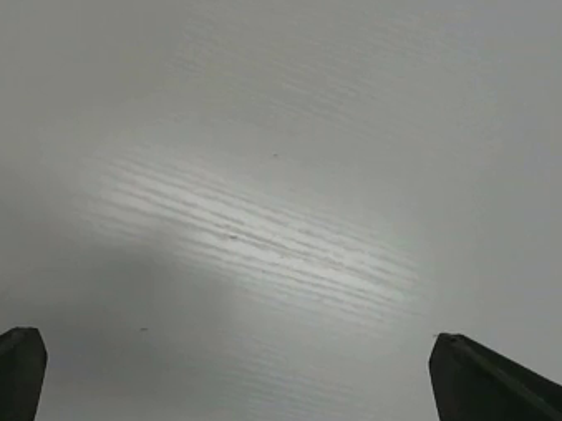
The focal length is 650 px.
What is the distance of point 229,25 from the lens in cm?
34.6

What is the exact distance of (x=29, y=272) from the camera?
321 mm

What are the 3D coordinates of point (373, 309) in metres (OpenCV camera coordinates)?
(0.050, 0.054, 0.354)

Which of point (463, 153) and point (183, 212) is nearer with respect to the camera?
point (183, 212)

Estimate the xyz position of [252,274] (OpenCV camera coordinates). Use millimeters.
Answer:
(-15, 34, 343)

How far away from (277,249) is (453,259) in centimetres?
9.8

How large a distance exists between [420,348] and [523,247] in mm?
82

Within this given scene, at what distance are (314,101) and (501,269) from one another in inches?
5.50

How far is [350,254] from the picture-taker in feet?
1.16

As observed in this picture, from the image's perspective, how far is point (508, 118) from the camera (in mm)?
373

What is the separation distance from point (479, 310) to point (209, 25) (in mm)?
213

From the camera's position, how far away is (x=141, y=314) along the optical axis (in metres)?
0.33

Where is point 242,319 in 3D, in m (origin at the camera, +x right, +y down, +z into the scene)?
(-0.020, 0.057, 0.341)

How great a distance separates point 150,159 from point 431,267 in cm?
16.3

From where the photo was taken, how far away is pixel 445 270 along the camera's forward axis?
363 mm

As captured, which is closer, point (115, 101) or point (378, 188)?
point (115, 101)

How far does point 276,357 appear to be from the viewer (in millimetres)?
343

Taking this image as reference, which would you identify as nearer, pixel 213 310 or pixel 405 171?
pixel 213 310

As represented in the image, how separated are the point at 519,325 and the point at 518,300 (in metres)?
0.01

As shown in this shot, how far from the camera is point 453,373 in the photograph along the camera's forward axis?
0.444ft

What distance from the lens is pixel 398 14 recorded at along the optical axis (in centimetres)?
36.3
